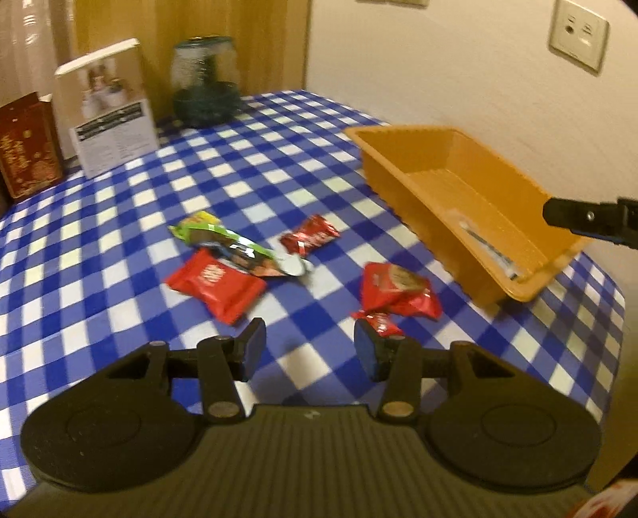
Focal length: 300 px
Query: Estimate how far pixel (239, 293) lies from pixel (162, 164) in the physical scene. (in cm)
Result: 28.0
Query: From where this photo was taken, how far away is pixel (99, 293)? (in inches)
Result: 8.9
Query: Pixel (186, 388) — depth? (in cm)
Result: 17.6
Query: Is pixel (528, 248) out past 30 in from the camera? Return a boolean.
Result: false
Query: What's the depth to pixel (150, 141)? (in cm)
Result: 40.0
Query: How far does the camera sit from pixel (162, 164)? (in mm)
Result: 383
